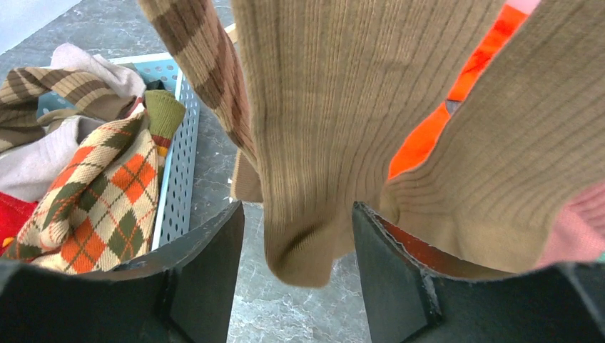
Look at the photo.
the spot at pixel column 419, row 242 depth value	93 millimeters
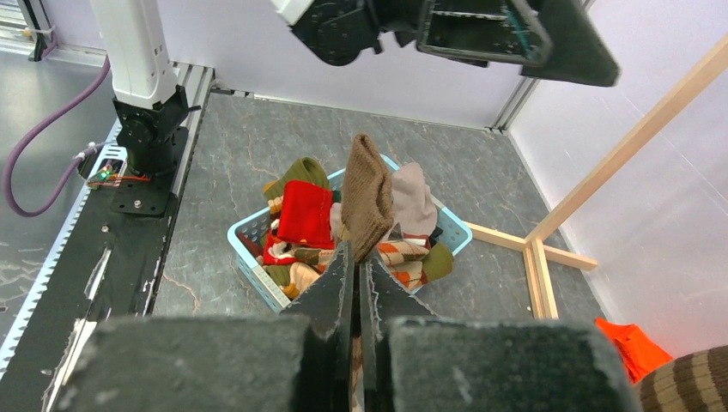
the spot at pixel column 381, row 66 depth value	839 millimeters
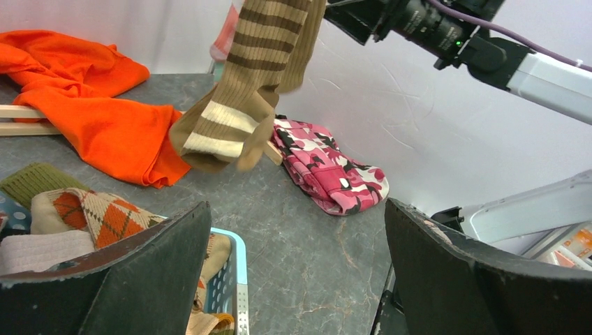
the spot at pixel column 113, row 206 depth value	238 millimeters
